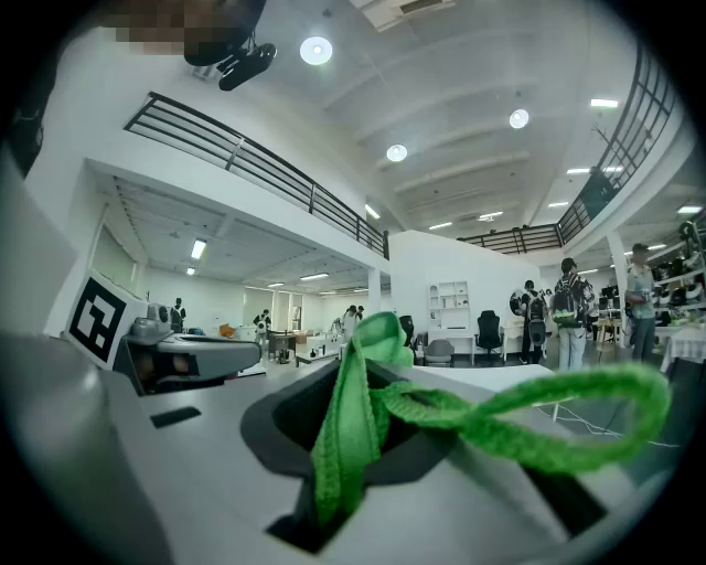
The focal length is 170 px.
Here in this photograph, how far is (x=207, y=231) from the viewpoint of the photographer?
236.1cm

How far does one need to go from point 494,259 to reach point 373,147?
14.849 ft

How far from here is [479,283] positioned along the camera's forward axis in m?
3.35

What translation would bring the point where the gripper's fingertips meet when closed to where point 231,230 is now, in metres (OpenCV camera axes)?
(-2.107, -0.923, 2.343)

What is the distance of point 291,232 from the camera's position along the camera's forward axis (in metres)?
2.27

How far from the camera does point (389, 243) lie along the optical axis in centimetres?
496.6

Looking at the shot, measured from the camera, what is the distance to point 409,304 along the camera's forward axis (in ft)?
13.65

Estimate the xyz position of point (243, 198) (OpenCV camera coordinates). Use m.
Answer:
(-1.320, -0.990, 1.673)

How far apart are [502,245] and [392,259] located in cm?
374.5

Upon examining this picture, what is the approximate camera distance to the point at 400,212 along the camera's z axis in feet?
21.34

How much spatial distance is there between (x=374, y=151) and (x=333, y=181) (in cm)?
204.0

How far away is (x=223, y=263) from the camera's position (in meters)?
3.91

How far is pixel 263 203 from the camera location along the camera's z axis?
74.18 inches

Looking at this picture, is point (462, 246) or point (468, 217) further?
point (468, 217)

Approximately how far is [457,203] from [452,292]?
189.45 inches

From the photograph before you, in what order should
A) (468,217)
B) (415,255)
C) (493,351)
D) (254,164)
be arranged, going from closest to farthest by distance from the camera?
(254,164), (493,351), (415,255), (468,217)

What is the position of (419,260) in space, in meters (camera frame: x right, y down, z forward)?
(1.802, -0.515, 4.271)

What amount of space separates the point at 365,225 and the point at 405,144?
9.187 feet

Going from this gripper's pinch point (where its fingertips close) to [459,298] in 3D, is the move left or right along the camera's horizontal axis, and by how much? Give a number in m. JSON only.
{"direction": "right", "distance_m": 2.510}

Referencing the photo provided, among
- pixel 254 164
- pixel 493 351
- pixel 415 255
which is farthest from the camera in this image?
pixel 415 255

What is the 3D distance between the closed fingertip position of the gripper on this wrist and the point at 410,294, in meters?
4.38

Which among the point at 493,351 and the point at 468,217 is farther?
the point at 468,217

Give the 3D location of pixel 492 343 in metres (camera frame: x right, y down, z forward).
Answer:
(2.907, 1.325, 2.728)

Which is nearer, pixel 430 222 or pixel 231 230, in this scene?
pixel 231 230

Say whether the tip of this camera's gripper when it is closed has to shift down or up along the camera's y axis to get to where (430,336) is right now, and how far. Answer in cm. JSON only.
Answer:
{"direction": "down", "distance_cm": 127.0}

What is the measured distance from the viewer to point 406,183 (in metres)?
5.49

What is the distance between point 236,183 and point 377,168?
4780mm
